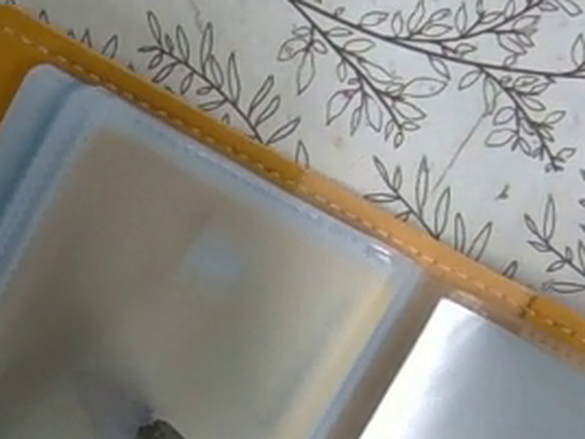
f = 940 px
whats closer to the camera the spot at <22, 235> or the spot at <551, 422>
The spot at <22, 235>
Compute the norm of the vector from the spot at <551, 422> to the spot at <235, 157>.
2.9 inches
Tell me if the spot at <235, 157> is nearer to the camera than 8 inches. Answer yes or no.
Yes
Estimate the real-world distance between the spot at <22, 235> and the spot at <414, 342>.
2.8 inches
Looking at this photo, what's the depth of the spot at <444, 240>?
6.7 inches
